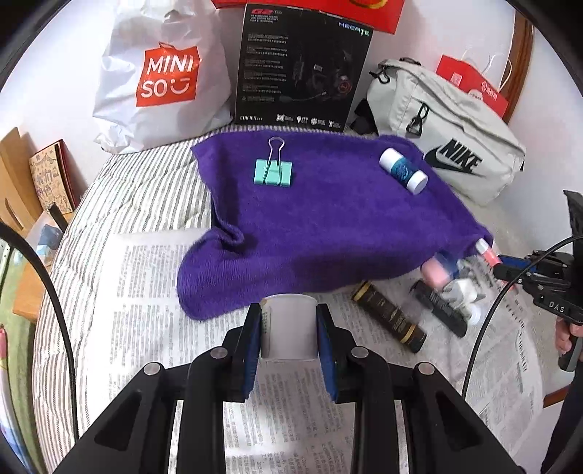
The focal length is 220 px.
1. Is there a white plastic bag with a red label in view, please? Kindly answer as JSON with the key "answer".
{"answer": "yes"}
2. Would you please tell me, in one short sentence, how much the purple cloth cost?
I can't tell its price from the photo.
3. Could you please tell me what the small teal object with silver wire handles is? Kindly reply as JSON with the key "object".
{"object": "binder clip"}
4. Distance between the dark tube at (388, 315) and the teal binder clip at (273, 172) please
7.4 inches
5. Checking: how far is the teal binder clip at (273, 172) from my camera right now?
9.5 inches
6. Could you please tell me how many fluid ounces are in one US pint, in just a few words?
16 US fluid ounces
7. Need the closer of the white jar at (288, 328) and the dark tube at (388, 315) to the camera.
The white jar
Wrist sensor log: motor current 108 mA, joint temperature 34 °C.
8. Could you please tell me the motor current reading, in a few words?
108 mA
